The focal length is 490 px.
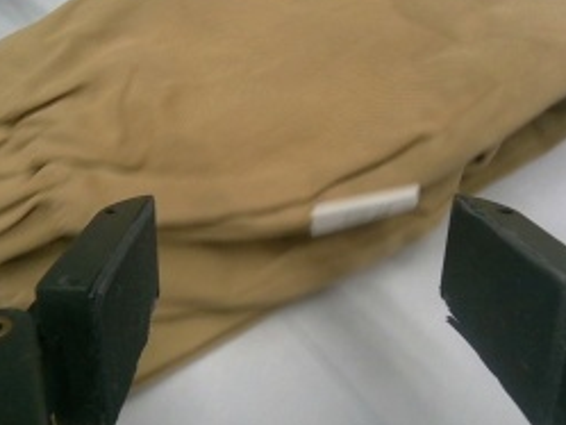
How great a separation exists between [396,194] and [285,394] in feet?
0.217

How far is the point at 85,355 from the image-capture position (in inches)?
2.62

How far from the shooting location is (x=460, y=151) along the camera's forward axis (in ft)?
0.509

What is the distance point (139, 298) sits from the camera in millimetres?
85

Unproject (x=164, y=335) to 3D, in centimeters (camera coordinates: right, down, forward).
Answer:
(-3.5, 3.7, 14.6)

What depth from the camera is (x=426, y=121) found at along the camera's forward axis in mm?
161

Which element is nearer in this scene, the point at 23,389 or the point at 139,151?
the point at 23,389

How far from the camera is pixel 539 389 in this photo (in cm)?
7.6

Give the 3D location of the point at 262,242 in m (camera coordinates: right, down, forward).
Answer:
(-0.006, 0.009, 0.152)

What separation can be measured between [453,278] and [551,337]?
28 mm

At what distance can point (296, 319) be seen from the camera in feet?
0.490

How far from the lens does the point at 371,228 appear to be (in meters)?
0.153

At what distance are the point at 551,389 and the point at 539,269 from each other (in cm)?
1.7

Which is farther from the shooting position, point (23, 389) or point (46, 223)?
point (46, 223)

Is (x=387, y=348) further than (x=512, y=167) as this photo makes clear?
No

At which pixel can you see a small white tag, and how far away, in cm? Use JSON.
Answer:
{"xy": [364, 210], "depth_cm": 14.6}

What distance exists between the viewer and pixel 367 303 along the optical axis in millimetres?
150
